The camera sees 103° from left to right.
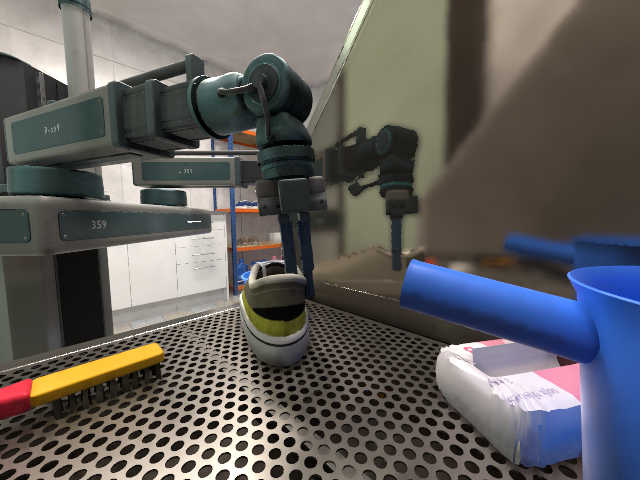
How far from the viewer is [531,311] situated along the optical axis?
0.122 meters

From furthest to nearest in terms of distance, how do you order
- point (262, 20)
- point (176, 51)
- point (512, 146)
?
point (176, 51) > point (262, 20) > point (512, 146)

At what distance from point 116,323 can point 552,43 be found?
266.2 centimetres

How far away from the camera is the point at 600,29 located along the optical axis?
220 mm

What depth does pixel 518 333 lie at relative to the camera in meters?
0.125

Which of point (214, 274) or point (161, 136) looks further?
point (214, 274)

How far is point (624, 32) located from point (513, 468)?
0.344m

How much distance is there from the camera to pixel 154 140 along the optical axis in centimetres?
36.3

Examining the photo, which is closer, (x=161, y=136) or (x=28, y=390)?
(x=28, y=390)

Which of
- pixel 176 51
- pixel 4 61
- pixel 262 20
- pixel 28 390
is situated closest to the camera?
pixel 28 390

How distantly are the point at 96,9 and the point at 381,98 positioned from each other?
3178 mm

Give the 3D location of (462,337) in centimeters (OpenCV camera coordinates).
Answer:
(17.3, 11.9, 31.2)

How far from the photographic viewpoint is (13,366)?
0.280m

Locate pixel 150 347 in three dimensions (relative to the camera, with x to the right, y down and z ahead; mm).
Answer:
(-174, 110, 263)

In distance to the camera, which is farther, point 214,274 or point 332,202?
point 214,274

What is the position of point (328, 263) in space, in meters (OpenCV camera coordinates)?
(0.015, 0.042, 0.463)

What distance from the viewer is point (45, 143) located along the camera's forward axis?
42.3 centimetres

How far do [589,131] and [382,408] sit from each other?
303 millimetres

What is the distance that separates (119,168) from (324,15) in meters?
2.303

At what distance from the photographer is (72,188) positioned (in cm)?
46.2

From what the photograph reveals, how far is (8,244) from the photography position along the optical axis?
1.229 ft

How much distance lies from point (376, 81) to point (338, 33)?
272.8 centimetres

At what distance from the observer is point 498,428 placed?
169mm
